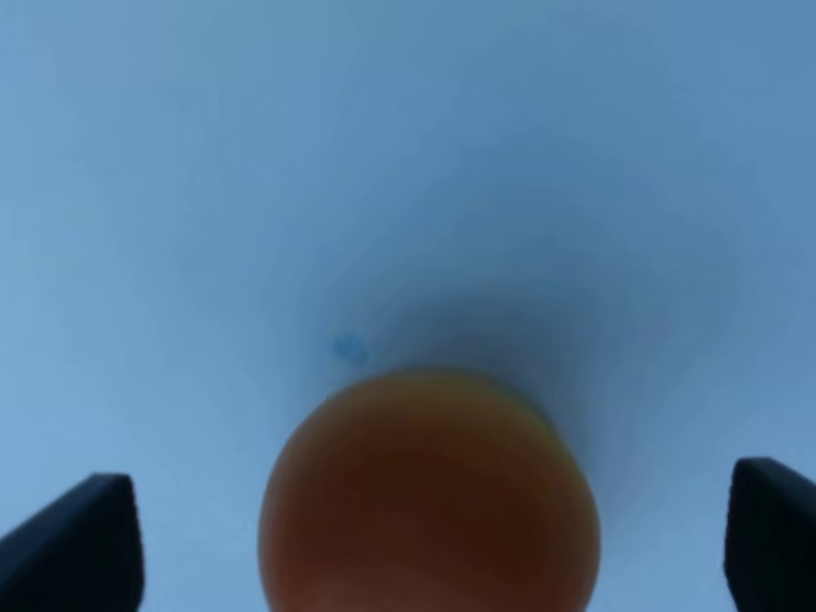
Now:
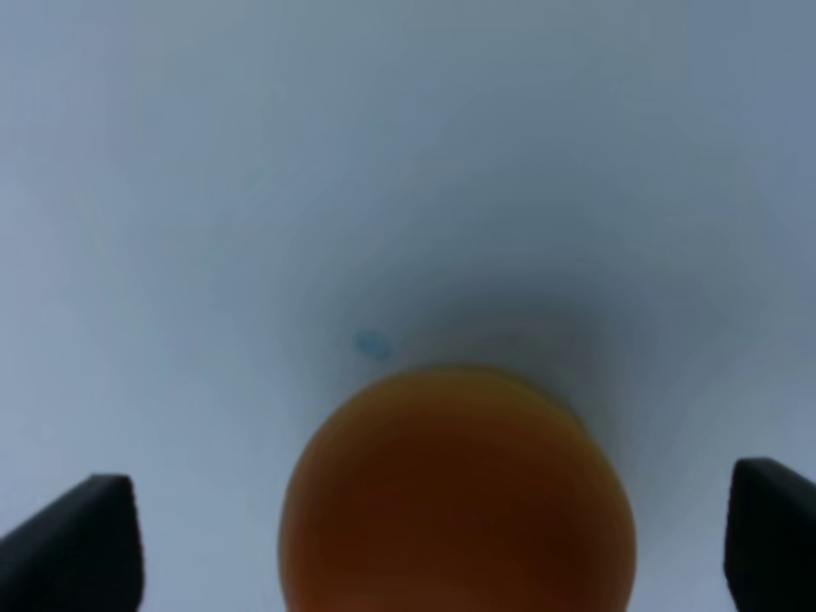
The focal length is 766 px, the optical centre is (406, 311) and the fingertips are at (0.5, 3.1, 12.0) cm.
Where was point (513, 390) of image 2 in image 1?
[483, 393]
